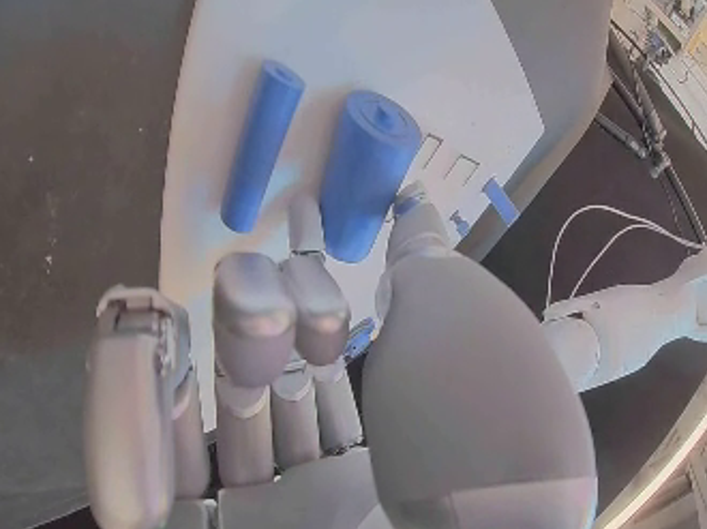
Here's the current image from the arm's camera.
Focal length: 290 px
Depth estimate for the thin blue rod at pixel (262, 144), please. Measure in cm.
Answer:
~8.3 cm
